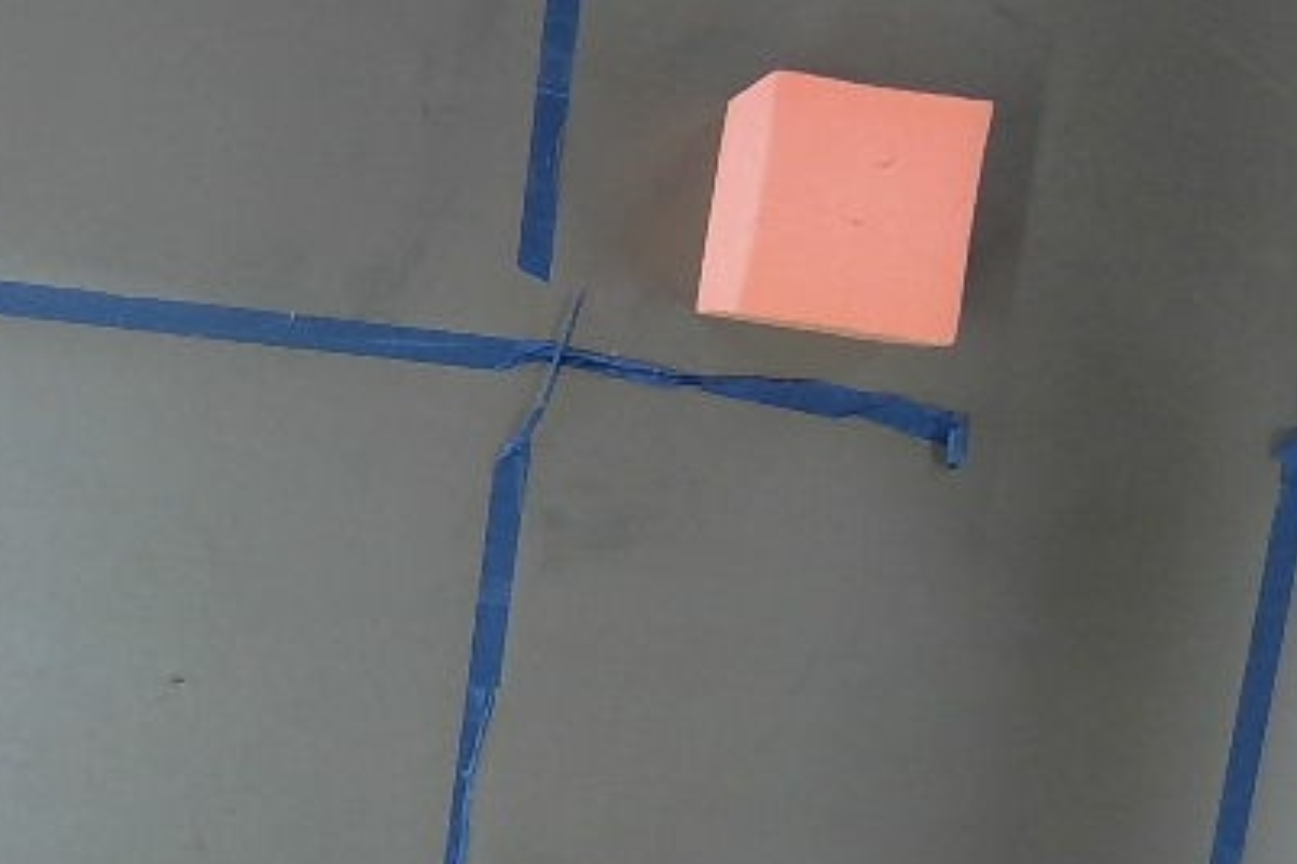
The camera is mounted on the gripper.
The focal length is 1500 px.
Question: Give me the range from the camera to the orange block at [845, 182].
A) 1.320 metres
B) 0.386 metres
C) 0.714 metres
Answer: B

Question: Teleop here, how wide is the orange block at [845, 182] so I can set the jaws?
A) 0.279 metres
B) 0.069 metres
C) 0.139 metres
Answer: B

